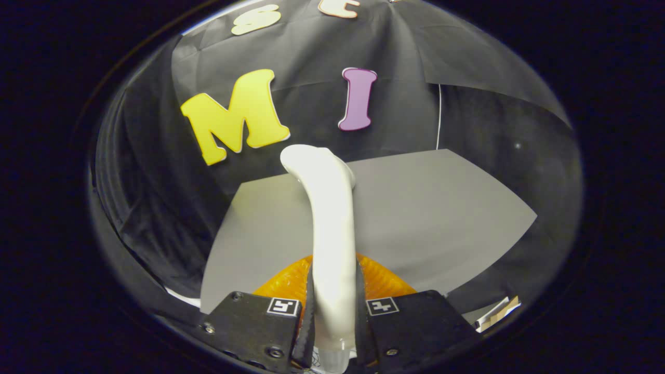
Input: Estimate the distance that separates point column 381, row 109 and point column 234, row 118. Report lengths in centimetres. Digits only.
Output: 65.5
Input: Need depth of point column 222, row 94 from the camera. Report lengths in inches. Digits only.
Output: 18.0
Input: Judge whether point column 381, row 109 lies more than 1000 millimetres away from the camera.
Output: No.
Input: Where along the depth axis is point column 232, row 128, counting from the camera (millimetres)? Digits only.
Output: 570
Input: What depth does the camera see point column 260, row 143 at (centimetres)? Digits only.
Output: 65.3
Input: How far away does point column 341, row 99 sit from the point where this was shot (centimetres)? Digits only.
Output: 61.2
